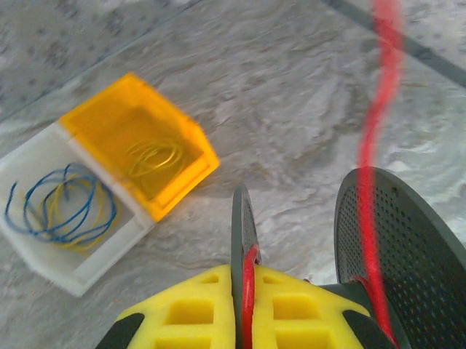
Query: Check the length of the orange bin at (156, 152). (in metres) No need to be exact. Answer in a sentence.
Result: The maximum extent of the orange bin at (156, 152) is roughly 0.18 m.
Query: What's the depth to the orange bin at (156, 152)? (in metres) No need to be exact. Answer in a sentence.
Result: In camera coordinates, the orange bin at (156, 152) has a depth of 0.43 m.
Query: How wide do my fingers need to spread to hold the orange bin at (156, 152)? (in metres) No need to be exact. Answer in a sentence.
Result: Width-wise, the orange bin at (156, 152) comes in at 0.12 m.
